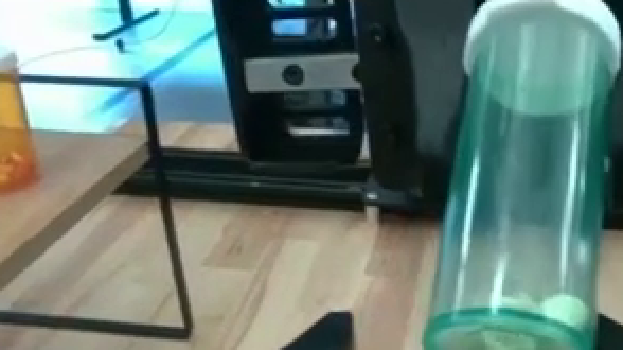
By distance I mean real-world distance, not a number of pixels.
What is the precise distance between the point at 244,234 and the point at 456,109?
500mm

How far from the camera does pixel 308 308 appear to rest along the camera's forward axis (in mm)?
501

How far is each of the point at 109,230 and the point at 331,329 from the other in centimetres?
55.9

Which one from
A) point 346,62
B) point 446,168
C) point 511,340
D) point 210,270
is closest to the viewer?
point 511,340

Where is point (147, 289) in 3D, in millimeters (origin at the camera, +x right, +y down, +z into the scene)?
(-124, 88, 537)

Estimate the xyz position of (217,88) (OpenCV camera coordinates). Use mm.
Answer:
(-430, -402, 3330)

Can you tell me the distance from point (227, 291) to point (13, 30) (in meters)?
3.834

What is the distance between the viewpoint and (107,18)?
4.197 meters

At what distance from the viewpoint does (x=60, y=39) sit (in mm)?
3881

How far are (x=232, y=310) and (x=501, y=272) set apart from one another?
17.19 inches

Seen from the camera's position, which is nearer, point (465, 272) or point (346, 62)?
point (465, 272)

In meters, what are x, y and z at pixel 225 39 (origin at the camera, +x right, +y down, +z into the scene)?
(-0.023, -0.038, 0.200)

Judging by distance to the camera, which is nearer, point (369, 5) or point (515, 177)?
point (515, 177)

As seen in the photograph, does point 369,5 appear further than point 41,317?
No

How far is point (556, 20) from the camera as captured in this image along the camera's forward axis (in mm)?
104

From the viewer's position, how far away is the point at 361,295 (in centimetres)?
51.1

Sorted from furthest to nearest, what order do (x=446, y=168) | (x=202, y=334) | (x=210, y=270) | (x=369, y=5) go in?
(x=210, y=270), (x=202, y=334), (x=369, y=5), (x=446, y=168)

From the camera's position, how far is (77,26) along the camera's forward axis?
4080 mm

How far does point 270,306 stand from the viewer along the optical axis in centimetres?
50.7

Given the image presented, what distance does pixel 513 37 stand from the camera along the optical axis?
0.341 ft

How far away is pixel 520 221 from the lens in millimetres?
87

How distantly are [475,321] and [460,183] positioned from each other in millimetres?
21
